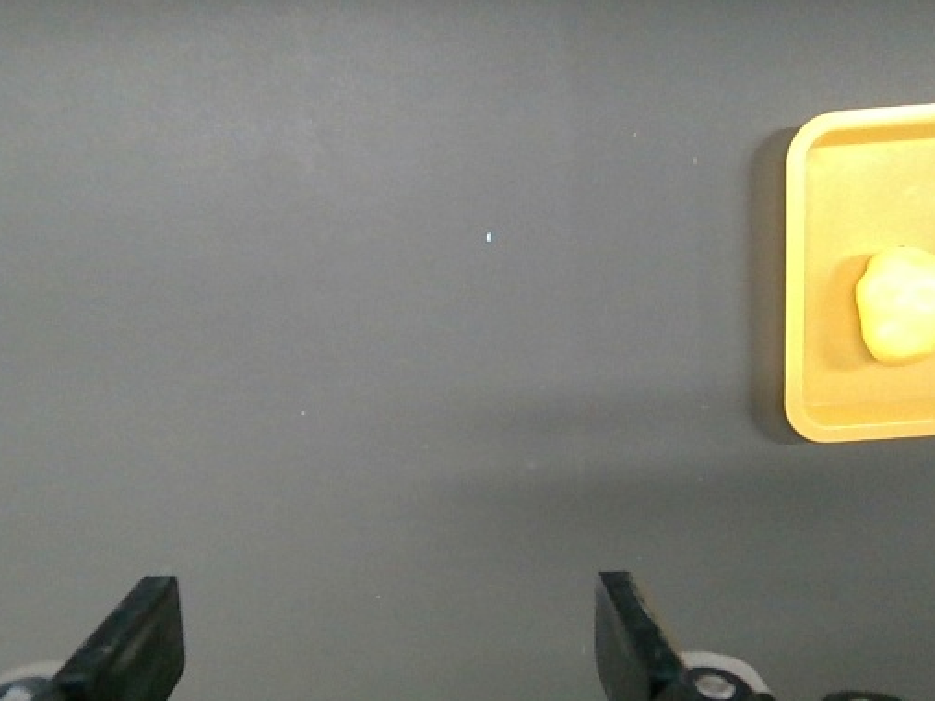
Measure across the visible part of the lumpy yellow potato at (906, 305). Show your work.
True span: about 9.0 cm
Edge pixels: (897, 247), (915, 360)
Span in pixels = sqrt((915 - 897)^2 + (360 - 247)^2) = 114 px
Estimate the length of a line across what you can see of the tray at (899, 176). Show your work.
True span: about 26.5 cm
Edge pixels: (902, 107), (902, 436)
Span in pixels = 436 - 107 = 329 px
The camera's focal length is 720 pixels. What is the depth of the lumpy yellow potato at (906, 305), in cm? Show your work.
Distance = focal length * true span / span in pixels = 720 * 9.0 / 114 = 56.8 cm
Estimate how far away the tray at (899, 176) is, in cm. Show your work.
Distance = focal length * true span / span in pixels = 720 * 26.5 / 329 = 58.0 cm
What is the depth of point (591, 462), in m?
0.63
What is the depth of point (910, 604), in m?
0.65
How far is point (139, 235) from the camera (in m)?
0.60
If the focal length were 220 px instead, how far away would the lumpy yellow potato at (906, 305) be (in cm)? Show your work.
Distance = focal length * true span / span in pixels = 220 * 9.0 / 114 = 17.4 cm
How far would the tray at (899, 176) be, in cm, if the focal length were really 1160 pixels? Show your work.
Distance = focal length * true span / span in pixels = 1160 * 26.5 / 329 = 93.4 cm
